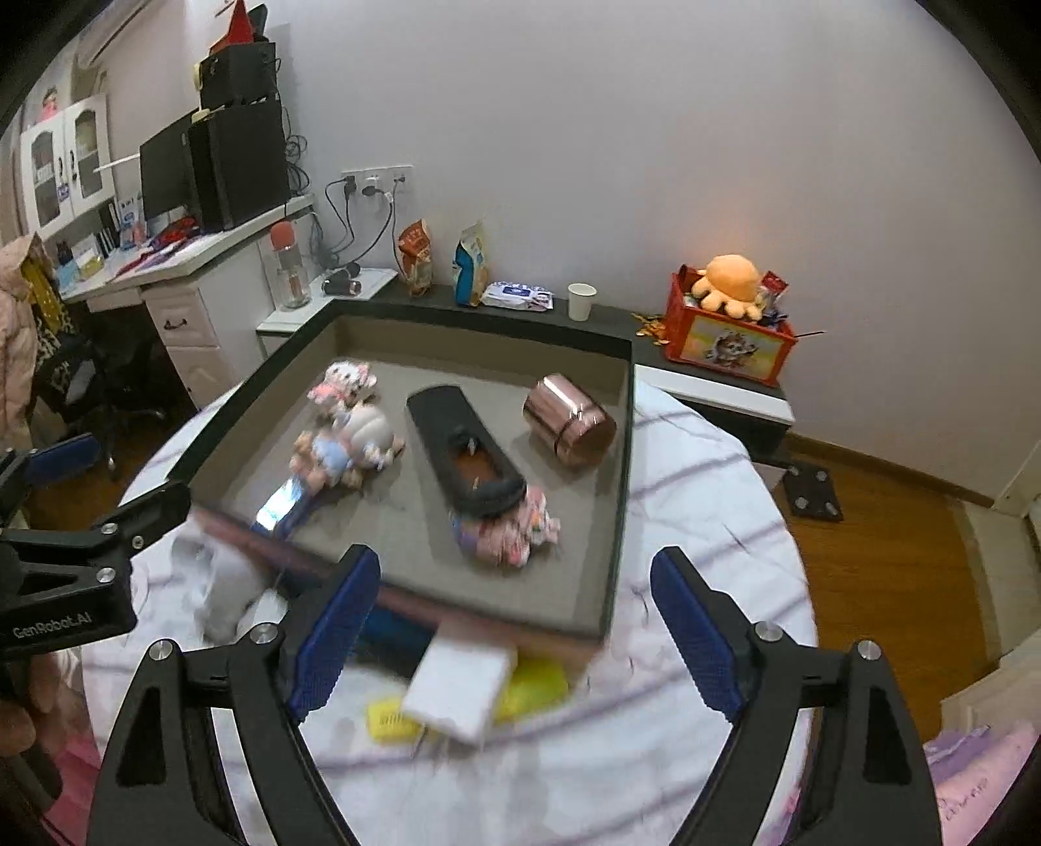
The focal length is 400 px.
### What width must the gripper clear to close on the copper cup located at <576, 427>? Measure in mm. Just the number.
42

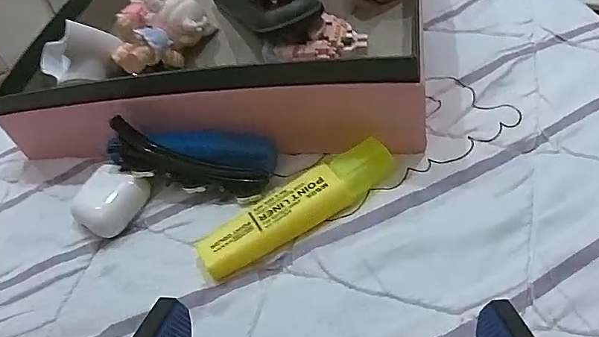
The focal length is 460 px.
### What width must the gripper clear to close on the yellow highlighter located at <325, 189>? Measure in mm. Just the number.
25

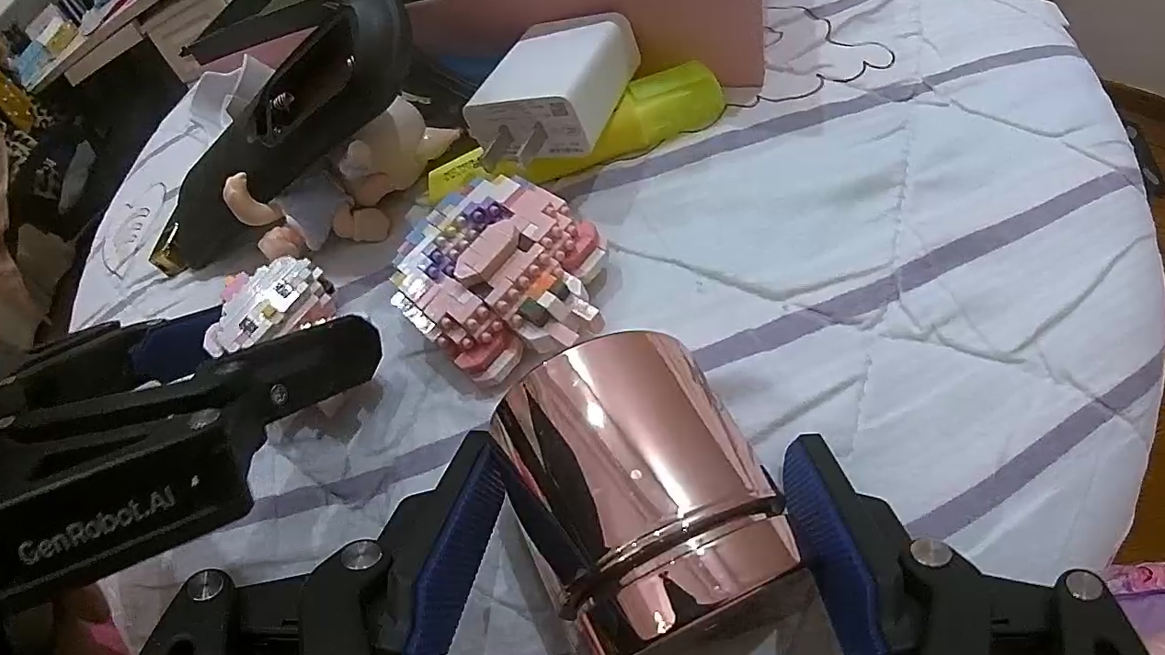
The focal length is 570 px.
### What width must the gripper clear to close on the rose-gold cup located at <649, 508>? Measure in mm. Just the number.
41

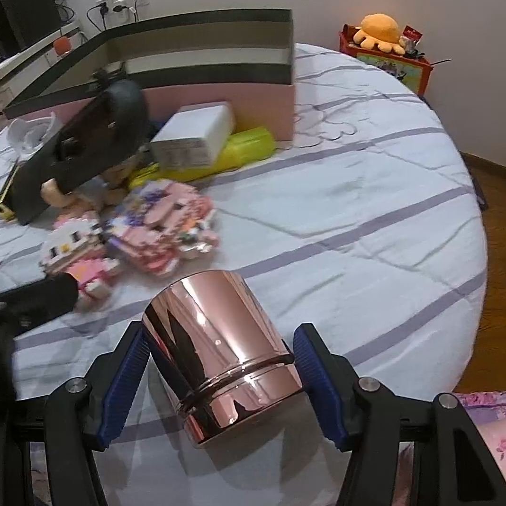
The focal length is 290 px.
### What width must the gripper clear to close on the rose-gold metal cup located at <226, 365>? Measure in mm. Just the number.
41

